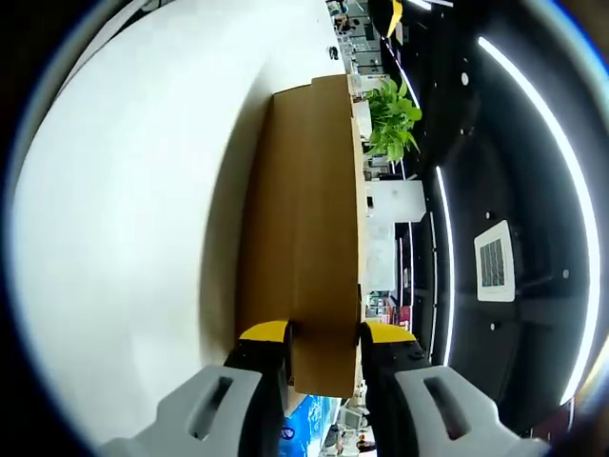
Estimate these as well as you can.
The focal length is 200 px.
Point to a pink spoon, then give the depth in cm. No pink spoon in this image
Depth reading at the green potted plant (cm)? Around 64.7 centimetres
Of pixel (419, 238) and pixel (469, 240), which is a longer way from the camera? Pixel (419, 238)
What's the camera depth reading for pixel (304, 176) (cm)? Around 13.7 centimetres
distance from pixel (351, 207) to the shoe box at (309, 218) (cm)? Around 2.7 centimetres
